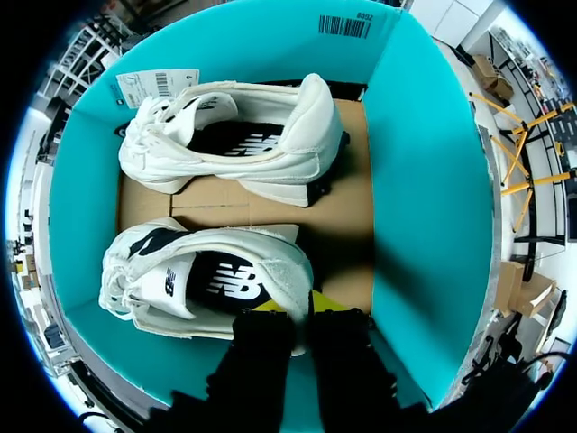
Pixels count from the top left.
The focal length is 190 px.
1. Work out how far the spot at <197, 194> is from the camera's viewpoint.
205 mm from the camera.
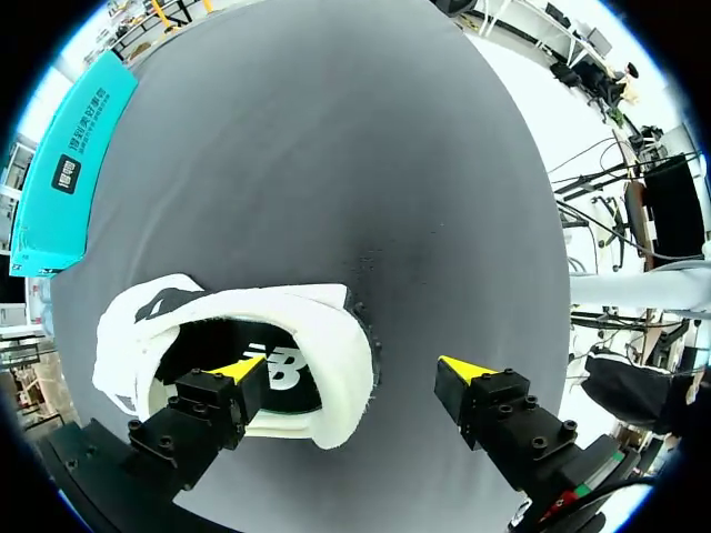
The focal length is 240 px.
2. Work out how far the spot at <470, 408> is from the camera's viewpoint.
69 mm from the camera.
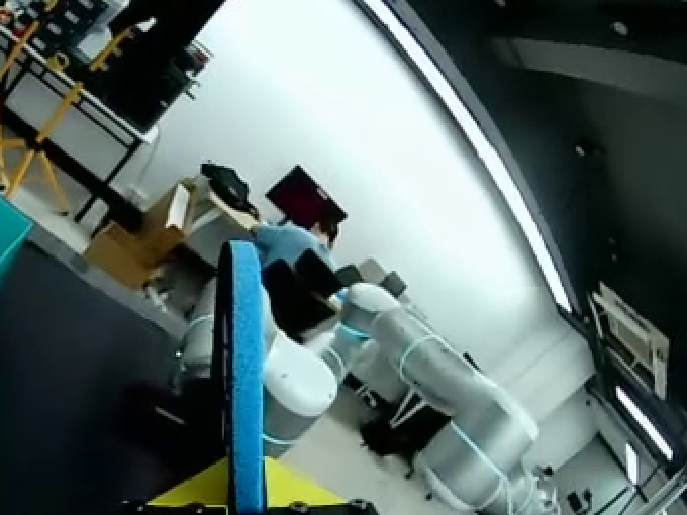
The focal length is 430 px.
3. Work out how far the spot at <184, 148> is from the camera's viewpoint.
2953 mm from the camera.
